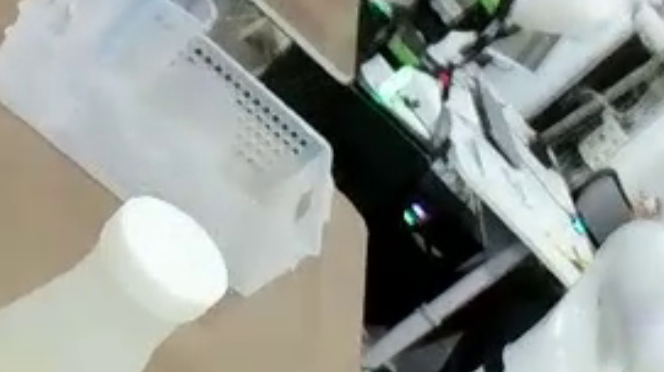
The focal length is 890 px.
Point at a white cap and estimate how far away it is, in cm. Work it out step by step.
Location: (162, 258)
Edge pixels: (116, 211), (209, 305)
Apparent size = sqrt((209 - 116)^2 + (305 - 211)^2) = 132 px
Real size: about 4.9 cm
Distance = focal length * real size / apparent size = 890 * 4.9 / 132 = 33.0 cm
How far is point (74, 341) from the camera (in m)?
0.336
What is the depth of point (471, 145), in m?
2.023
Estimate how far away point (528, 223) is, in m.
1.925
